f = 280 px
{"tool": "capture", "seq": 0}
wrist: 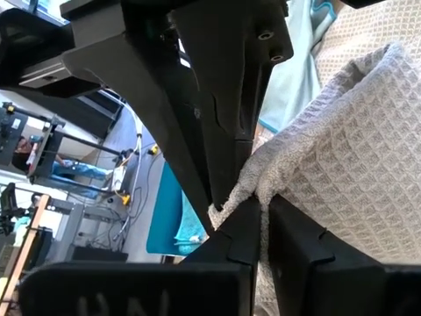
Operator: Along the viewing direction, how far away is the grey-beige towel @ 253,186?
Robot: 103 mm
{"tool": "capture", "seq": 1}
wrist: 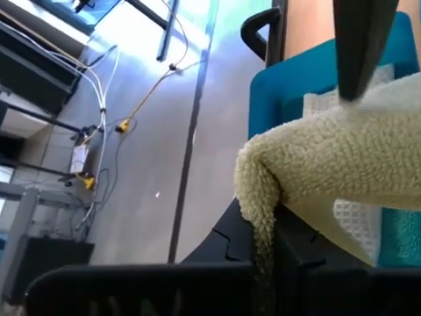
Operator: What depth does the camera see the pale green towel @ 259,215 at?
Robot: 82 mm
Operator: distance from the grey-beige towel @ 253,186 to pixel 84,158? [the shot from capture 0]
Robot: 4217 mm
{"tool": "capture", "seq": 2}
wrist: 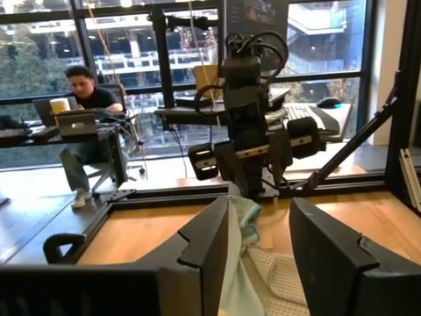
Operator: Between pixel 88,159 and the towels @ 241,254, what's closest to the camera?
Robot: The towels @ 241,254
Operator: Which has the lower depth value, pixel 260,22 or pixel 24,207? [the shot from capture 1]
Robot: Pixel 260,22
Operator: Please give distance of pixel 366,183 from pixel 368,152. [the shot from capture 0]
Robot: 13 mm
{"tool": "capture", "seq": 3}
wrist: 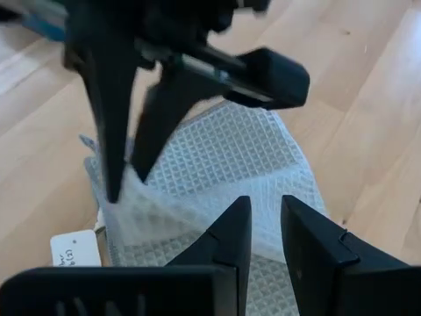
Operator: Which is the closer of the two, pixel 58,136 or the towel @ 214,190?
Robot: The towel @ 214,190
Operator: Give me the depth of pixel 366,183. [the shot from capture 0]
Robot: 113 mm
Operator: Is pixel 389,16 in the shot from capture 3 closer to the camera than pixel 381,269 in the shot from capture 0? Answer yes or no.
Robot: No
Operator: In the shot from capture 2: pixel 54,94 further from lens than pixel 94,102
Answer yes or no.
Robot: Yes
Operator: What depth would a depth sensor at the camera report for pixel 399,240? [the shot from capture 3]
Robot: 223 mm
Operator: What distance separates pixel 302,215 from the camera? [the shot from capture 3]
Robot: 83 mm
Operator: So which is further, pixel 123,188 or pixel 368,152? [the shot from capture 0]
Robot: Pixel 123,188
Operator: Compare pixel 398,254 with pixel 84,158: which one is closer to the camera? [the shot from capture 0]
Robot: Pixel 398,254
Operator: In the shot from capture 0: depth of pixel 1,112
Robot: 2864 mm
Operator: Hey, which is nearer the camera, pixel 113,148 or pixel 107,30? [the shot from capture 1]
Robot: Pixel 113,148
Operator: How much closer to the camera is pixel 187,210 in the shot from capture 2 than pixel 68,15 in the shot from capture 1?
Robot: 3529 mm
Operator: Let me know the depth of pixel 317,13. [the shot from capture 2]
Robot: 2968 mm
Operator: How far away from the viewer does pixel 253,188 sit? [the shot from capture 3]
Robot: 248 mm
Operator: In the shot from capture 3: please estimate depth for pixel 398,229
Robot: 227 mm
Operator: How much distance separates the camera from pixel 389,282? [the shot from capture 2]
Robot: 47 mm
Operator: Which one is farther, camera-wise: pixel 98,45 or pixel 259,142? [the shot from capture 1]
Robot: Pixel 98,45
